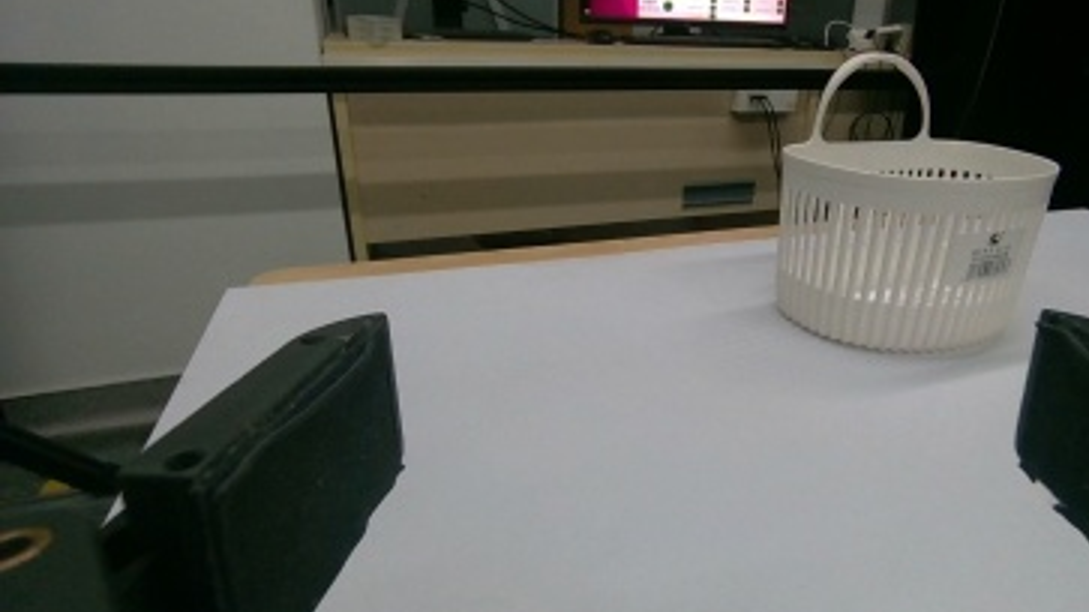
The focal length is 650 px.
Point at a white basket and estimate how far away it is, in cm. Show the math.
Location: (910, 244)
Endpoints: (784, 171), (1032, 251)
Apparent size = √((1032 − 784)² + (251 − 171)²) = 261 px
Real size ≈ 14.4 cm
Distance from the camera = focal length × real size ÷ apparent size = 650 × 14.4 ÷ 261 = 35.9 cm
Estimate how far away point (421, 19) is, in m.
1.92
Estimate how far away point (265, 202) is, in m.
1.30
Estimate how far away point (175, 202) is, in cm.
123.9
